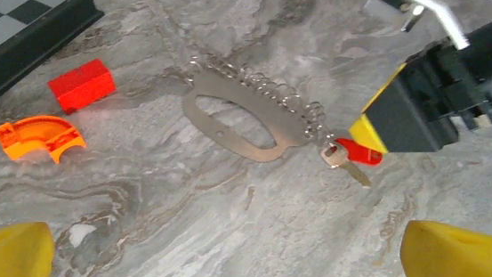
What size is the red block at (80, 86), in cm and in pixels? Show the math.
True span ≈ 5.9 cm
Endpoints: (57, 98), (109, 72)
Apparent span = √((109 - 57)² + (98 - 72)²) = 58 px
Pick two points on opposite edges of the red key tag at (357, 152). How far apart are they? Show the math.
True span ≈ 3.8 cm
Endpoints: (342, 145), (379, 163)
Apparent span = √((379 - 342)² + (163 - 145)²) = 41 px
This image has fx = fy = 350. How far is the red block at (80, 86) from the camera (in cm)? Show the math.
Distance = focal length × true span / apparent span = 350 × 5.9 / 58 = 35.6 cm
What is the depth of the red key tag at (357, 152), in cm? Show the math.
Distance = focal length × true span / apparent span = 350 × 3.8 / 41 = 32.4 cm
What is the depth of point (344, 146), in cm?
34.2
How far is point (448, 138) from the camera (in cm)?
23.9
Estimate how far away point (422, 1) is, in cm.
24.5
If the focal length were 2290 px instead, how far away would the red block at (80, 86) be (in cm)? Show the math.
Distance = focal length × true span / apparent span = 2290 × 5.9 / 58 = 232.9 cm
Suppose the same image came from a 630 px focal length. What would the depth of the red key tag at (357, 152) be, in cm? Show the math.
Distance = focal length × true span / apparent span = 630 × 3.8 / 41 = 58.4 cm
